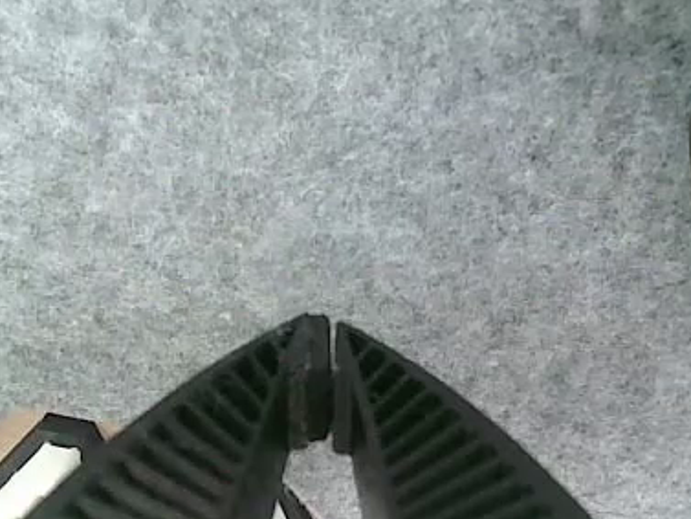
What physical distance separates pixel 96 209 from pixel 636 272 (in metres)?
0.134

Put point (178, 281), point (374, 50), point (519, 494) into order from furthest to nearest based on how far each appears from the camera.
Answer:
point (178, 281)
point (374, 50)
point (519, 494)

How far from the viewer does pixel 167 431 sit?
0.105 meters

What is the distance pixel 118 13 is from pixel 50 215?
54mm

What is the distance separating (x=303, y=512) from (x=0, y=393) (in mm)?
90

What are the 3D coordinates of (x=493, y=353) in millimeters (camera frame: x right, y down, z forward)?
(39, 24, 217)

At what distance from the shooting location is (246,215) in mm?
202

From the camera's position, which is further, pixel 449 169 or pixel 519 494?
pixel 449 169

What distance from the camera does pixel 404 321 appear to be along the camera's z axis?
214 millimetres

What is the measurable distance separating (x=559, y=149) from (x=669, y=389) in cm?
7.7

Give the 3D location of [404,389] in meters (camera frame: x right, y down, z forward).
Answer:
(0.008, 0.018, 0.118)

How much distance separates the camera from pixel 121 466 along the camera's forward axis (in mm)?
98

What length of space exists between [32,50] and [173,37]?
0.032 meters

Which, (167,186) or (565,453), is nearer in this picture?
(167,186)

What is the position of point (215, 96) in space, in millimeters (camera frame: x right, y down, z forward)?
(-30, -37, 187)

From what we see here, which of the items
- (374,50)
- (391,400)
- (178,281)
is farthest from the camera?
(178,281)

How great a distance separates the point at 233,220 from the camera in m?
0.202

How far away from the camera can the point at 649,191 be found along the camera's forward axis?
0.192m

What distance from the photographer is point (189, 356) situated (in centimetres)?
22.2

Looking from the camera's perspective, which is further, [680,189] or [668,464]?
[668,464]

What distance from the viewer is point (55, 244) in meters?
0.209

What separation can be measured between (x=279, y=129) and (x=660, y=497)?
152 mm

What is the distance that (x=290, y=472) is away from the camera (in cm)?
23.8
